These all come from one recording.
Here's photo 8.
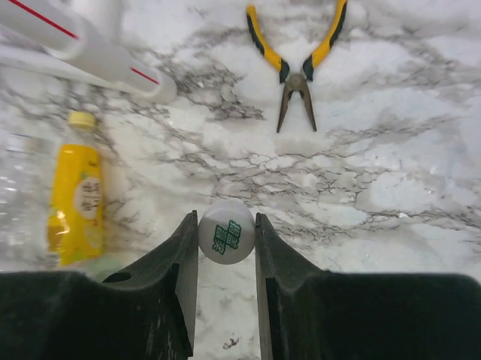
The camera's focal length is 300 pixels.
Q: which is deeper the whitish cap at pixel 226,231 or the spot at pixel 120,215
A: The spot at pixel 120,215
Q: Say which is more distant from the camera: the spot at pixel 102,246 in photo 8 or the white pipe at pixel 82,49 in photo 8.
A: The spot at pixel 102,246 in photo 8
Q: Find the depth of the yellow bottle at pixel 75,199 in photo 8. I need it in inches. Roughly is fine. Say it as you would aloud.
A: Thirteen inches
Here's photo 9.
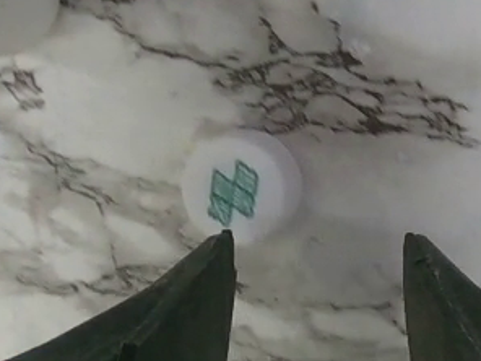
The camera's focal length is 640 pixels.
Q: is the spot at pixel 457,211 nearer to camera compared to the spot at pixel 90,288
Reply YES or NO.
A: YES
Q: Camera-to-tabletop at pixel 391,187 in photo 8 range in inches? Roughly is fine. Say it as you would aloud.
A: Thirteen inches
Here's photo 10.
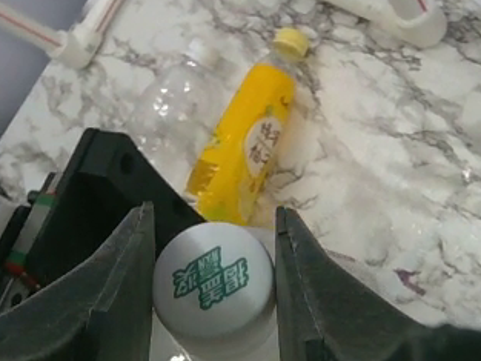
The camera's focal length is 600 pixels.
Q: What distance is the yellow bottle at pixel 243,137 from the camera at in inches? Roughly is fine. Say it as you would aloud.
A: Nineteen inches
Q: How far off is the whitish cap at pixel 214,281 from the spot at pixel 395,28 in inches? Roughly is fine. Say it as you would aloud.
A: Fifteen inches
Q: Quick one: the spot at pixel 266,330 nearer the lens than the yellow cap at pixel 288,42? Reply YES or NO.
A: YES
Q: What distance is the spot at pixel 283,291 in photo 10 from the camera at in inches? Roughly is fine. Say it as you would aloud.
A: Five inches
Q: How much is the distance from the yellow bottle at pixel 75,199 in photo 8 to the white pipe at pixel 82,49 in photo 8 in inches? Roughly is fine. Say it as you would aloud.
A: Eight inches
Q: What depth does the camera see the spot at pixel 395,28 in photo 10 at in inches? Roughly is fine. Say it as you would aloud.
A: Nineteen inches
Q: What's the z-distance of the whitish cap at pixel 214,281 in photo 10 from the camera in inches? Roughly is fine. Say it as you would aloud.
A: Five inches
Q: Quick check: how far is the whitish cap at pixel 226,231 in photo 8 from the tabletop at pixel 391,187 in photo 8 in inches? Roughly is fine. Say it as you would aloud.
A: Ten inches
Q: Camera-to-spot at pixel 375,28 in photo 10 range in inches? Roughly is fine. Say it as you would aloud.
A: Twenty inches
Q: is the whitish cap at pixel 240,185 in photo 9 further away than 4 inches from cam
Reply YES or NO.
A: YES
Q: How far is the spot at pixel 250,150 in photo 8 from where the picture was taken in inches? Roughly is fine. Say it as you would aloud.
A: Fourteen inches
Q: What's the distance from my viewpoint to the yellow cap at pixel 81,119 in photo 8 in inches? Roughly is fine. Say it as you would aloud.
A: Fourteen inches
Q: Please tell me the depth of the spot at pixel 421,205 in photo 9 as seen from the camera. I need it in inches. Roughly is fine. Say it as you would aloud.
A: Six inches
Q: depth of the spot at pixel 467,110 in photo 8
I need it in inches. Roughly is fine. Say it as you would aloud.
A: Twelve inches
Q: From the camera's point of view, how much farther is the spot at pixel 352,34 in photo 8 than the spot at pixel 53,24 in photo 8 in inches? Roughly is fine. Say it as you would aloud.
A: Six inches
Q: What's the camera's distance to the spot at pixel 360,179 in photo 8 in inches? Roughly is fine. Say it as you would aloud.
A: Thirteen inches
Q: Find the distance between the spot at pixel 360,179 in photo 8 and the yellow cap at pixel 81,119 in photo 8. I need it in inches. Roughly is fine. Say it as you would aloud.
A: Fourteen inches
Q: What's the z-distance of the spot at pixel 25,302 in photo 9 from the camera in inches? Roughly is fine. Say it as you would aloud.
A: Eight inches
